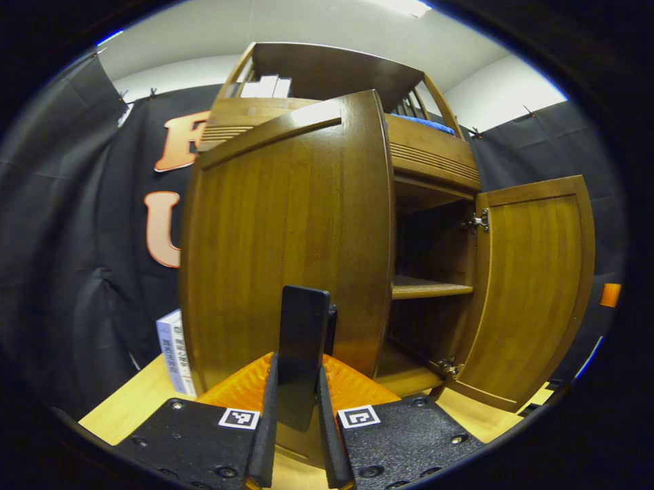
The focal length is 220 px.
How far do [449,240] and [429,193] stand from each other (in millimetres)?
154

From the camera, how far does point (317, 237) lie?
16.7 cm

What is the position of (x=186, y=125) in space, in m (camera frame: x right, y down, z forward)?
(-0.549, -0.569, 0.626)

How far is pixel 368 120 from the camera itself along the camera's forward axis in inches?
5.98

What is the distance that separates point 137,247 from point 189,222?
678mm

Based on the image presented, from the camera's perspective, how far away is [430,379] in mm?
406

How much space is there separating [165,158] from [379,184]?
887mm

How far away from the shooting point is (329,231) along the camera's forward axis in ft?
0.536

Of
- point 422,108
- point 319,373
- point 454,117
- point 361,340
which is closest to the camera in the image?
point 319,373

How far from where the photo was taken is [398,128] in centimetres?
35.1

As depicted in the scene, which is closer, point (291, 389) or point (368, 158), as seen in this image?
point (291, 389)

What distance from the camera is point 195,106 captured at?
641mm

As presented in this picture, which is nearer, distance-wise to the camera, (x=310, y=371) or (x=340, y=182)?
(x=310, y=371)

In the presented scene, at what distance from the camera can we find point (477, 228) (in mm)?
386

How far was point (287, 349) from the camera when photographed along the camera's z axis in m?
0.112

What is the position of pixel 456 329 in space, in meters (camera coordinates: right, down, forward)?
(0.316, 0.220, 0.420)

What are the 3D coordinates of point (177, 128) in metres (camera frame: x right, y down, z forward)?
(-0.592, -0.561, 0.622)

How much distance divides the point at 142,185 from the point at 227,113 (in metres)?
0.667

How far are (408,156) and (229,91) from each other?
414mm

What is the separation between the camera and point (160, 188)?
2.088 feet

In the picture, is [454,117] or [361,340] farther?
[454,117]

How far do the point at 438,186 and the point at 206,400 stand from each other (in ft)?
1.511

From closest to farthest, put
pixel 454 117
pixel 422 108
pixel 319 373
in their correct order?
pixel 319 373 < pixel 454 117 < pixel 422 108
